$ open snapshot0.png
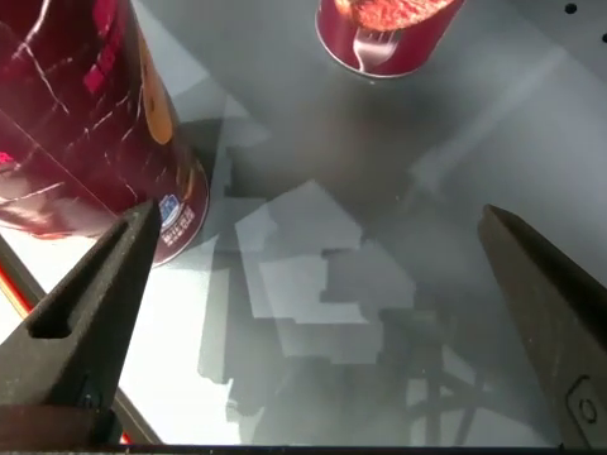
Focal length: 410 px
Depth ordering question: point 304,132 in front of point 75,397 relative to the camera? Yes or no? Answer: No.
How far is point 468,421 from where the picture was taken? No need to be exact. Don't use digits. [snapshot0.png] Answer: Eighteen centimetres.
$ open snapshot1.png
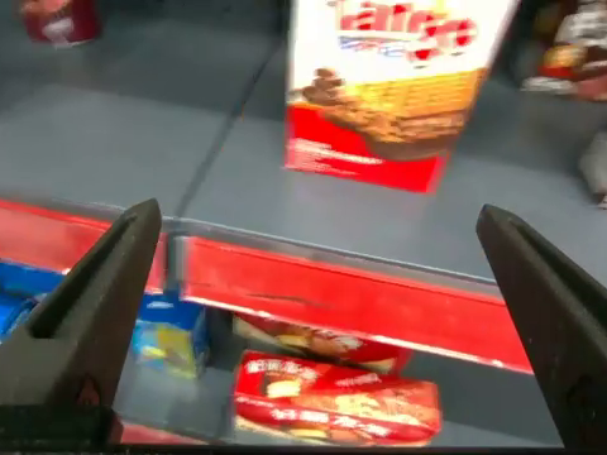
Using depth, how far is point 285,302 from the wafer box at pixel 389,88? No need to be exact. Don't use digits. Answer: Fourteen centimetres.
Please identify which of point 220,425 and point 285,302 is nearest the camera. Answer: Point 285,302.
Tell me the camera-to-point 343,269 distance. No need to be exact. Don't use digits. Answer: Twenty-four centimetres.
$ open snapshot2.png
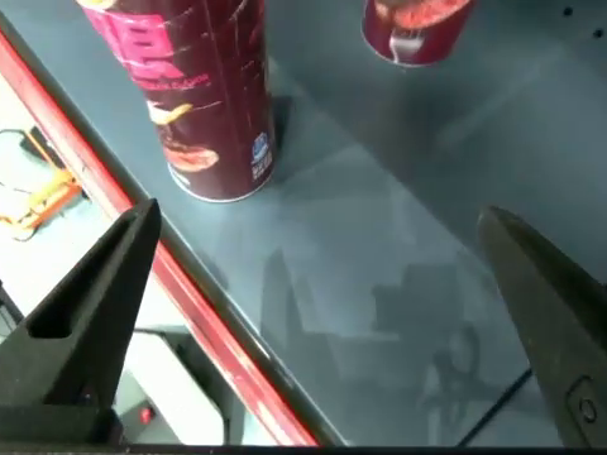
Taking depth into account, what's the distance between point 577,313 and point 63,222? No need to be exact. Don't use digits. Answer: One hundred forty-four centimetres.
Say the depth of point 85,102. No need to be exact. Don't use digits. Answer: Twenty-eight centimetres.
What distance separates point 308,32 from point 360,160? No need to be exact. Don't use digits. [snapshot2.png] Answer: Eleven centimetres.
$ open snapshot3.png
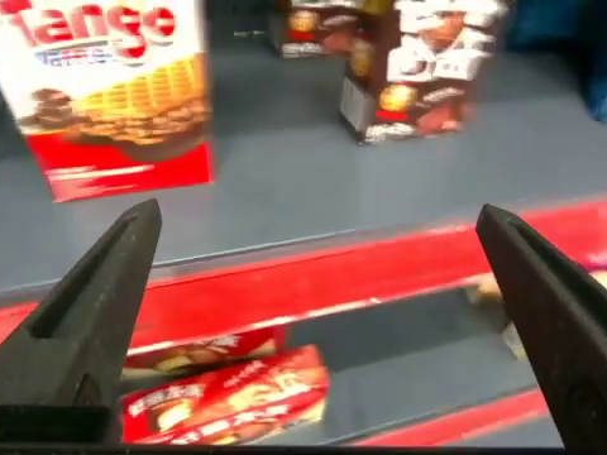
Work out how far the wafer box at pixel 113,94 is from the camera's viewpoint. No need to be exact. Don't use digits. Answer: Twenty-two centimetres.
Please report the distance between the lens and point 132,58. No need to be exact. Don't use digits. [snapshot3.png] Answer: Twenty-two centimetres.
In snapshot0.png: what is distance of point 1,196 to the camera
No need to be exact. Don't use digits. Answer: Nine centimetres.
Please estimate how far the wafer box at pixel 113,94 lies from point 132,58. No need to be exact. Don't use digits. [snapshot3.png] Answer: Two centimetres.
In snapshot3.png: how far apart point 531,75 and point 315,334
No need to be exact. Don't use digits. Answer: Forty-six centimetres.
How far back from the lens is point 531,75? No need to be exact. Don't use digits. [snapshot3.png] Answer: Forty-three centimetres.
